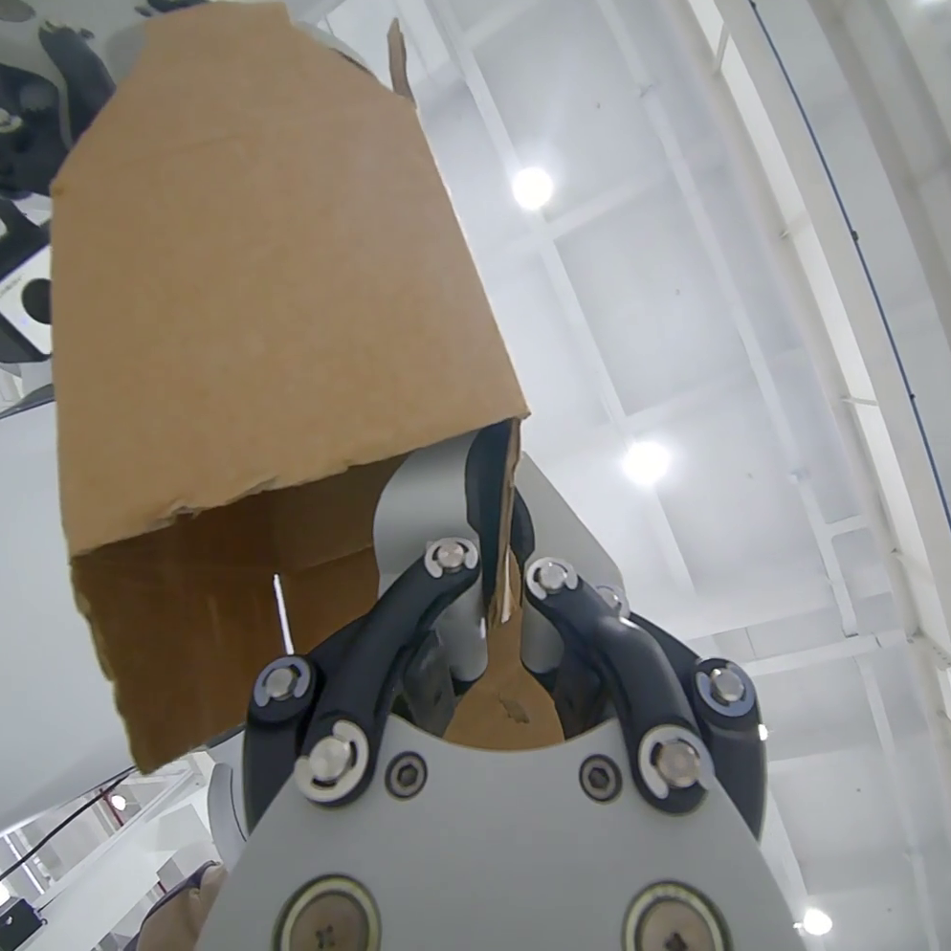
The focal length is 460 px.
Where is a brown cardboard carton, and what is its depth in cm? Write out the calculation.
Position in the image: (272, 314)
Edges: (59, 428), (476, 274)
Apparent size = √((476 - 59)² + (428 - 274)²) = 445 px
Physical size ≈ 9.4 cm
Distance = focal length × physical size / apparent size = 460 × 9.4 / 445 = 9.7 cm
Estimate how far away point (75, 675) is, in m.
0.248
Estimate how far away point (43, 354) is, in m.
0.178
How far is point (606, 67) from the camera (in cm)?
432.0
